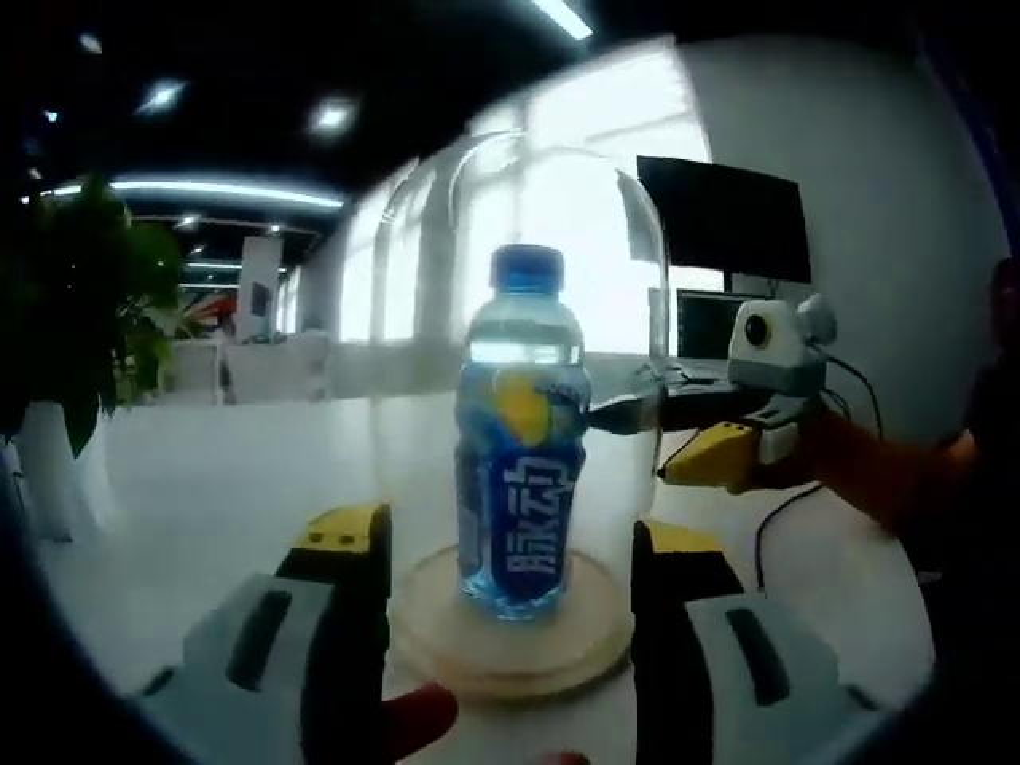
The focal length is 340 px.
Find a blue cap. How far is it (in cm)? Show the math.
Pixel: (521, 266)
Opposite edges: (491, 266), (563, 270)
Apparent size = sqrt((563 - 491)^2 + (270 - 266)^2) = 72 px
Physical size ≈ 3.4 cm
Depth = focal length * physical size / apparent size = 340 * 3.4 / 72 = 16.1 cm
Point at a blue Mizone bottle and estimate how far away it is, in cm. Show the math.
Pixel: (526, 386)
Opposite edges: (458, 426), (581, 437)
Apparent size = sqrt((581 - 458)^2 + (437 - 426)^2) = 123 px
Physical size ≈ 5.7 cm
Depth = focal length * physical size / apparent size = 340 * 5.7 / 123 = 15.8 cm
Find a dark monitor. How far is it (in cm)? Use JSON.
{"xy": [735, 222], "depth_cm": 84.6}
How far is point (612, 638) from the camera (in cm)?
14.1
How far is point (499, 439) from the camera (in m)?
0.145
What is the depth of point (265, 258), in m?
3.691
